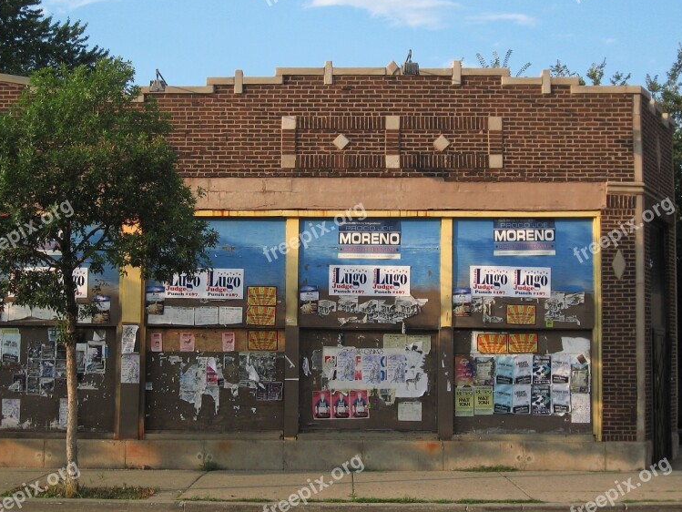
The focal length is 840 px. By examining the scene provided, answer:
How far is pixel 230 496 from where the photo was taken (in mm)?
11651

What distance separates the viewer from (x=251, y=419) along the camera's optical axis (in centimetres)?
1419

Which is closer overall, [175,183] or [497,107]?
[175,183]

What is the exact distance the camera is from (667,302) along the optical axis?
1624cm

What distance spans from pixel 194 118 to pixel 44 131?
383cm

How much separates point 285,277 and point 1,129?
524 centimetres

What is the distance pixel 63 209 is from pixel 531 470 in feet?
27.9

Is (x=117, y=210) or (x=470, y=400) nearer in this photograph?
(x=117, y=210)

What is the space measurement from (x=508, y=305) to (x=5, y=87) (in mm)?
9483

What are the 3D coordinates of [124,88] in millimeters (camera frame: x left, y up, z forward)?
(3089, 2381, 11970)

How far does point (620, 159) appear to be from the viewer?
1445 centimetres

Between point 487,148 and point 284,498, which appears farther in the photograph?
point 487,148

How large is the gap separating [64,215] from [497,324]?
725cm

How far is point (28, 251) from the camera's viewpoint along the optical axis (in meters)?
11.1

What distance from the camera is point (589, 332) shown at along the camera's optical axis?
562 inches

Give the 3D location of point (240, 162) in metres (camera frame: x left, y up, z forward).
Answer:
(1.72, 1.61, 14.45)

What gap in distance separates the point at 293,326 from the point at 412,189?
3.07 m

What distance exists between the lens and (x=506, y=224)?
1439 centimetres

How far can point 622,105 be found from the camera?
14.6 metres

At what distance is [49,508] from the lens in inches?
436

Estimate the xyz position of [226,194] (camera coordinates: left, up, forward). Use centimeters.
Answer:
(196, 105, 1433)
